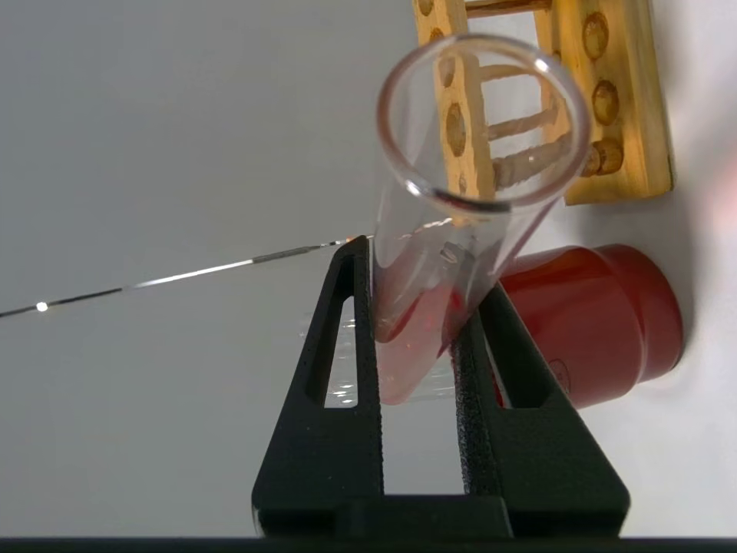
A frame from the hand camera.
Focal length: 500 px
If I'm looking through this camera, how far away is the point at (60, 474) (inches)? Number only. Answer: 15.9
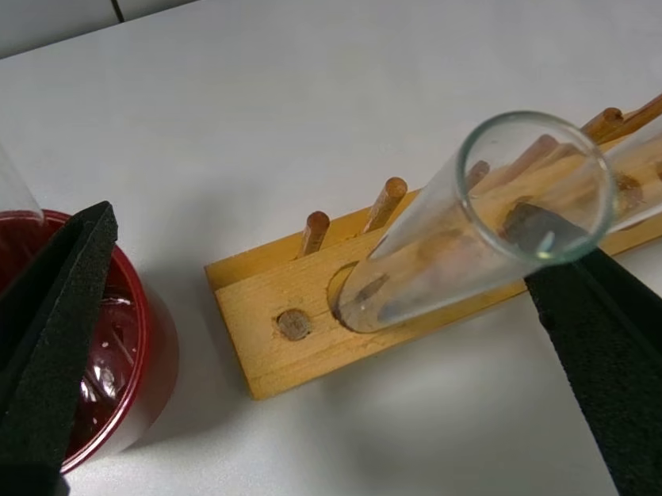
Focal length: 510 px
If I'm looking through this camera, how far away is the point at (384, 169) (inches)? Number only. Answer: 10.6
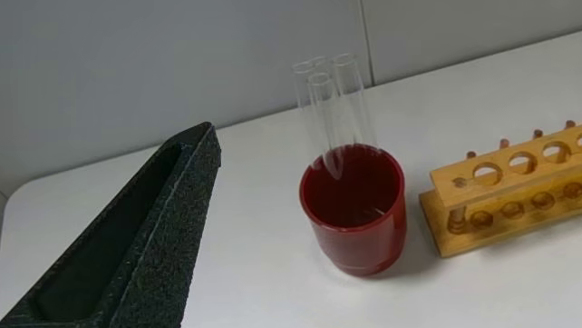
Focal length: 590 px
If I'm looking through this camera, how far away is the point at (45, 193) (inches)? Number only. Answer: 25.7
